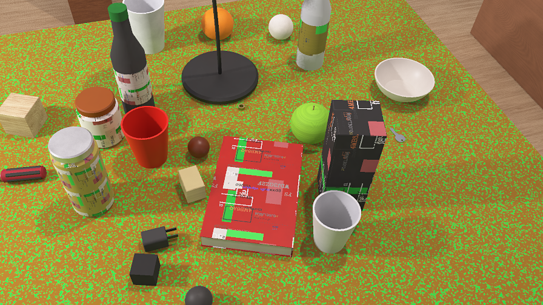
**Could you tell me how far apart the jar at pixel (81, 170) and the spot at (27, 175) really are (centimetres)?**
18.2

**Estimate the distance from the camera to the bottle at pixel (129, 62). In centimetres, please.**
85.4

**Quick check: how far is the bottle at pixel (129, 62) from the cup at pixel (147, 23) (centimetres)?**
19.8

**Depth of the jar at pixel (81, 170) from the viewer (centimetres)?**
72.1

**What's the z-distance of the key at pixel (398, 137) from the camera (centimetres)?**
95.6

**Of the two, the spot at (105, 99) and the spot at (160, 83), which is closest to the camera?**
spot at (105, 99)

